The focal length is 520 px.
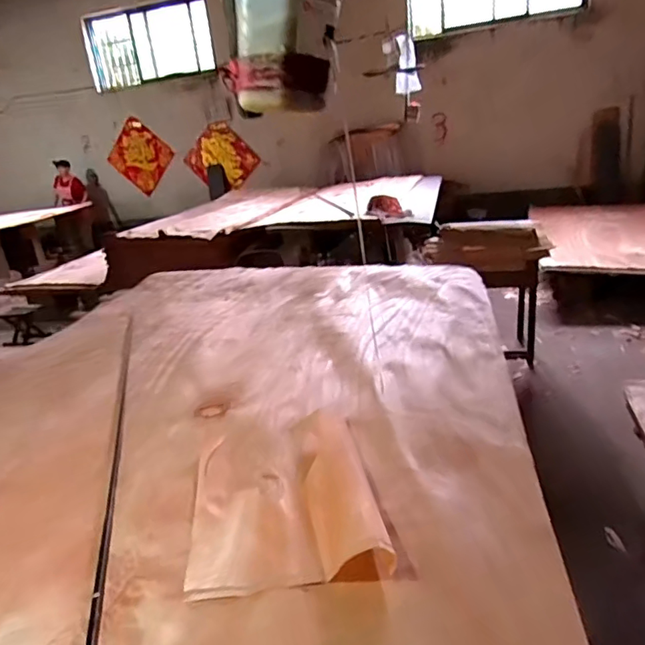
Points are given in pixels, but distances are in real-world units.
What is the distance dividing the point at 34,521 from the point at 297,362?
0.773 m

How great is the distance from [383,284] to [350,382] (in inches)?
38.76

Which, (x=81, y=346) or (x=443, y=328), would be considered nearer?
(x=443, y=328)

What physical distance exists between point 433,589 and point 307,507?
0.265m

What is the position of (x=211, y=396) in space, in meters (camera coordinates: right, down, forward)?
(-0.304, 0.205, 1.422)

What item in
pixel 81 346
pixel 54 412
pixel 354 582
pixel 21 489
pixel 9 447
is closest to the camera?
pixel 354 582

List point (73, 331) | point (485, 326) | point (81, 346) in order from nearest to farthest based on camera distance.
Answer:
point (485, 326), point (81, 346), point (73, 331)

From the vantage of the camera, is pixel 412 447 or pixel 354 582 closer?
pixel 354 582

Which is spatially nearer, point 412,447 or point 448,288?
point 412,447

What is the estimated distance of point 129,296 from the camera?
8.306 feet

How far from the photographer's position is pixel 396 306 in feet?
6.381

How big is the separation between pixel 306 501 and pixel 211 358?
784 millimetres

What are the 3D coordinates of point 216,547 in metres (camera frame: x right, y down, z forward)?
(-0.187, 0.395, 0.905)

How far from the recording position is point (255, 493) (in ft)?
3.404

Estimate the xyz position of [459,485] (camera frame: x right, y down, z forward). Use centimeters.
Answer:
(28.3, 33.7, 107.0)

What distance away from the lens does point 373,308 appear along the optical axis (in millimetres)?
1906

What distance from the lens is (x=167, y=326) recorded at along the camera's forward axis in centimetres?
200.0

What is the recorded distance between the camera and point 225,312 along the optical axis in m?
2.047

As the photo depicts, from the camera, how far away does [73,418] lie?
4.814 ft

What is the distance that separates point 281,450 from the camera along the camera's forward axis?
116.1 cm

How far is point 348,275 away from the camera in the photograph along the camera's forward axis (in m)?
2.338

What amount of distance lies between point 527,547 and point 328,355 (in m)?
0.786

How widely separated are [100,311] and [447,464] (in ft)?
6.070
